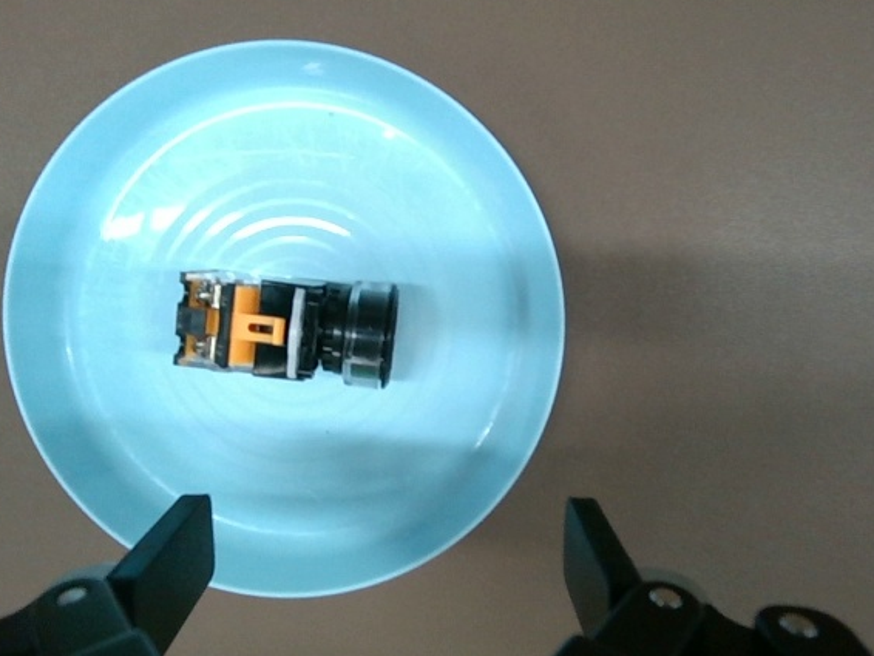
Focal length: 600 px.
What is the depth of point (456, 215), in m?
0.207
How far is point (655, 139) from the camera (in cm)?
21.3
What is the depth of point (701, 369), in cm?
21.9
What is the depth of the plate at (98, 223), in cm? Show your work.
True span ≈ 18.5 cm
Edge pixels: (28, 197), (539, 436)
Span in the image = sqrt((539 - 28)^2 + (436 - 197)^2) = 564 px
Depth = focal length * true span / span in the image = 600 * 18.5 / 564 = 19.7 cm
